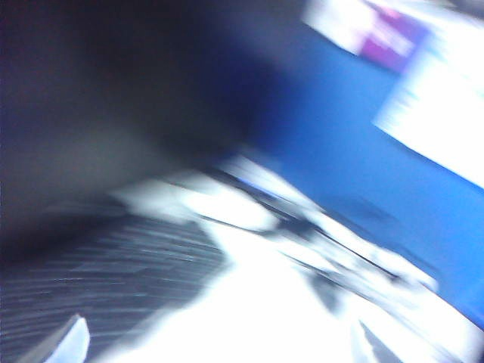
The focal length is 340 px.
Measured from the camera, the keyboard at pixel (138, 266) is 48.5 cm away.
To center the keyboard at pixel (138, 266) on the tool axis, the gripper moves 14.8 cm to the left and 26.0 cm down.
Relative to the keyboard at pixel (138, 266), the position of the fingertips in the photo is lower.
